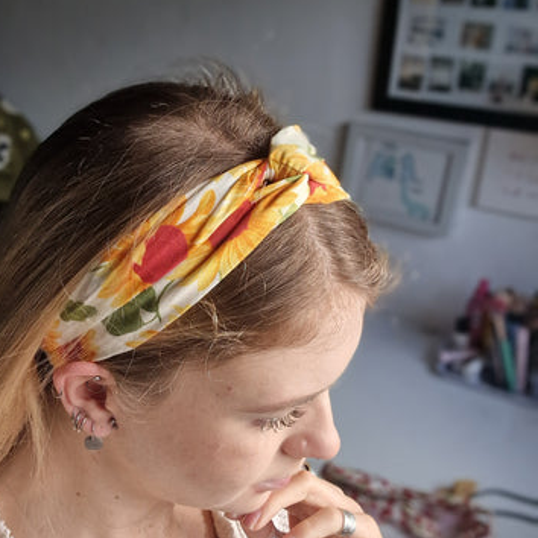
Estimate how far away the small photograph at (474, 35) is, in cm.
205.3
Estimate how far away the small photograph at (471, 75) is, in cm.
208.0
